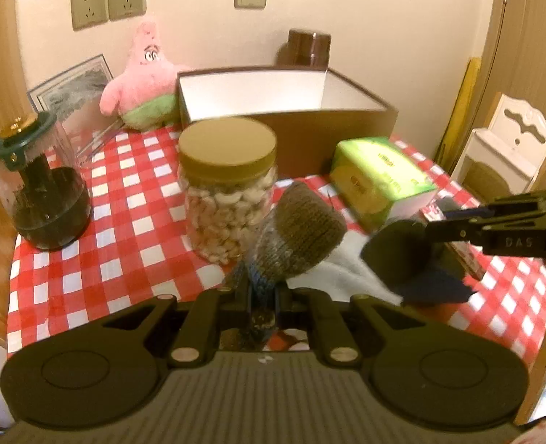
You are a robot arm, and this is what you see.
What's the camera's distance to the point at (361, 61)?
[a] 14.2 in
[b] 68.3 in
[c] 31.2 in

c

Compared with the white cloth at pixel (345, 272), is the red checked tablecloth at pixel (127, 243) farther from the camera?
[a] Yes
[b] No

a

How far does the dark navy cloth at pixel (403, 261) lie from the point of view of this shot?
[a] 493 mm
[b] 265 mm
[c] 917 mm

b

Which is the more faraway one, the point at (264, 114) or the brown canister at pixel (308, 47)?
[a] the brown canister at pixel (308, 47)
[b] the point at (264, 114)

a

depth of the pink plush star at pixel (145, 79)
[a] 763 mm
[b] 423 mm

b

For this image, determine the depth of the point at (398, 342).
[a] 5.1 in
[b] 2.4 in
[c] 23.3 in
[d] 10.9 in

b

